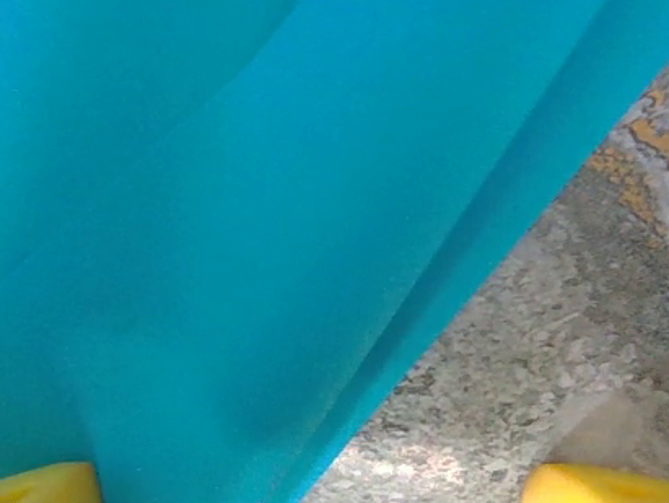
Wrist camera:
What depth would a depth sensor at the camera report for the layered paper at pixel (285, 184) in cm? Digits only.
7.8

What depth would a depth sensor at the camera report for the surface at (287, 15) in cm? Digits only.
7.3

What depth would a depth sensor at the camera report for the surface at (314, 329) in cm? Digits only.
8.2

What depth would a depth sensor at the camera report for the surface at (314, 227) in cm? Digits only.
7.9

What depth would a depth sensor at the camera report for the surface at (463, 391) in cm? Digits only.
8.7

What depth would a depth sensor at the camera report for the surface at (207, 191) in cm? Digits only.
7.9

